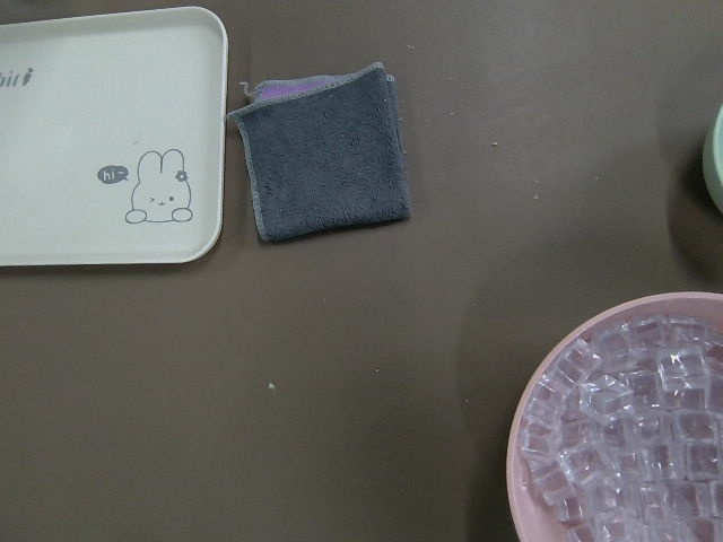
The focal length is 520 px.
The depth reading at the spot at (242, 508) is 400 mm.
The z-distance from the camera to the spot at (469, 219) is 403 mm.
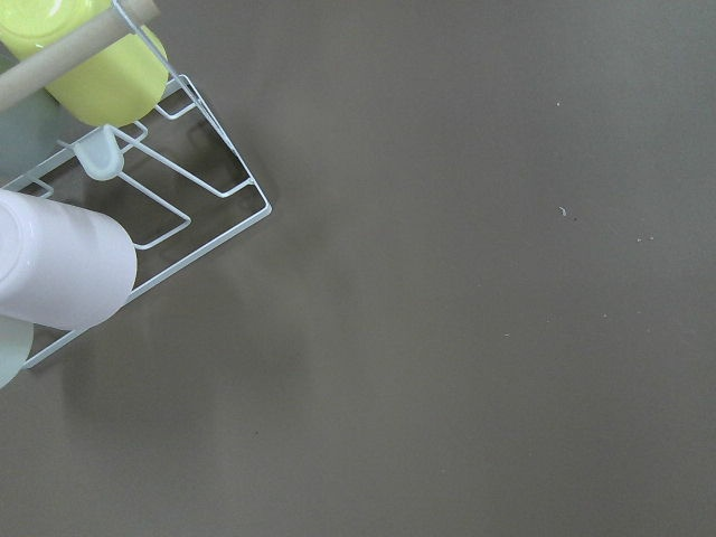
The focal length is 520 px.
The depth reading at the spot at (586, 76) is 412 mm.
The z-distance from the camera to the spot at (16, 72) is 241 mm.
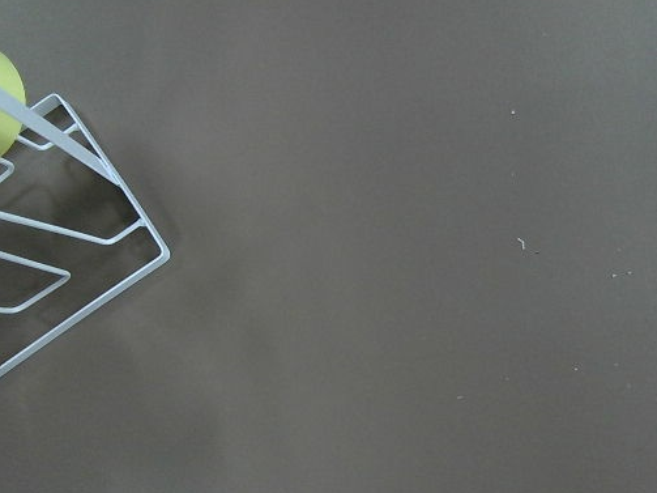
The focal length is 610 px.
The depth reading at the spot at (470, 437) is 367 mm.
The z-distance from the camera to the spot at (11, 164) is 382 mm.
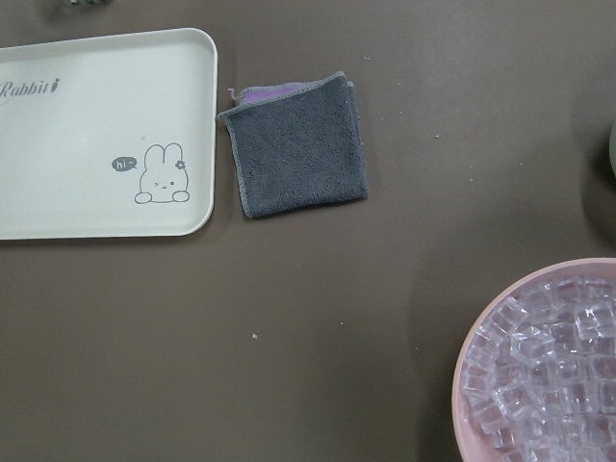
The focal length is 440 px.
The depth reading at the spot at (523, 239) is 398 mm.
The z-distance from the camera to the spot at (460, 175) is 415 mm.
